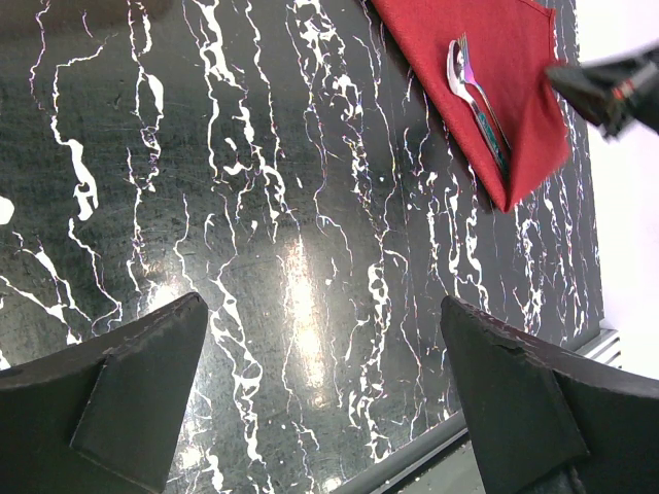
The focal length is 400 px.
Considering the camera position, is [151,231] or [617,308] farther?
[617,308]

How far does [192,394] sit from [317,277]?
143 mm

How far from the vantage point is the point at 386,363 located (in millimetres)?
421

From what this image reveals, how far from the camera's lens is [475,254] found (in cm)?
51.6

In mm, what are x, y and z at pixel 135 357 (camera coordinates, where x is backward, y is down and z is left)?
(-91, 24, 45)

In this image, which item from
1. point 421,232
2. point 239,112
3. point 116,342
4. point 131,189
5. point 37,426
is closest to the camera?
point 37,426

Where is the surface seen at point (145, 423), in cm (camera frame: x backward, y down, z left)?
(-9.7, 4.2, 4.5)

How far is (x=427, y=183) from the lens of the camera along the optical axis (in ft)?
1.528

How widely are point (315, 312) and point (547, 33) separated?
2.017ft

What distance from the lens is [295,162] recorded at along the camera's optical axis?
0.359m

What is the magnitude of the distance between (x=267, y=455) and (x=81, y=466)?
29.7 centimetres

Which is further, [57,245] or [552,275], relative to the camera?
[552,275]

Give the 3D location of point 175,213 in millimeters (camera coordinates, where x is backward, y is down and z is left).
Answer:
(-297, -28, 115)

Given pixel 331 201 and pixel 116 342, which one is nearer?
pixel 116 342

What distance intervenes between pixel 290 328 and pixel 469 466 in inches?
12.72

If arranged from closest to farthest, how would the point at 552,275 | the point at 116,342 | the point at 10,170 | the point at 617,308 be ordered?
1. the point at 116,342
2. the point at 10,170
3. the point at 552,275
4. the point at 617,308

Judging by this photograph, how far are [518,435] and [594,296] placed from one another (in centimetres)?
78.5

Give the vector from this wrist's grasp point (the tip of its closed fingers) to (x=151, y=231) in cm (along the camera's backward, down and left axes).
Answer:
(-13.8, -3.4, 12.7)

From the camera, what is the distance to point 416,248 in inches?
17.77

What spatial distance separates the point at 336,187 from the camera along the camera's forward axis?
386 mm

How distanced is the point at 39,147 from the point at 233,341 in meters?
0.187

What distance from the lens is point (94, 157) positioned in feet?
0.873

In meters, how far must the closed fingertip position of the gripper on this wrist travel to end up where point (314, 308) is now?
0.223

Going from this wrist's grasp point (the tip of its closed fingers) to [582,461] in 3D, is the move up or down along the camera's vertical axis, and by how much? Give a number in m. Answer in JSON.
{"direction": "down", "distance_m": 0.018}

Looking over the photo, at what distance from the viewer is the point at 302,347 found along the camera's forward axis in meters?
0.360

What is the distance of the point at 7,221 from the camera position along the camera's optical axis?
239 millimetres

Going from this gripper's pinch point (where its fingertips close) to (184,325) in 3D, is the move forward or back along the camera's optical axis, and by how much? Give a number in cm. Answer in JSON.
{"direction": "back", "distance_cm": 2.6}
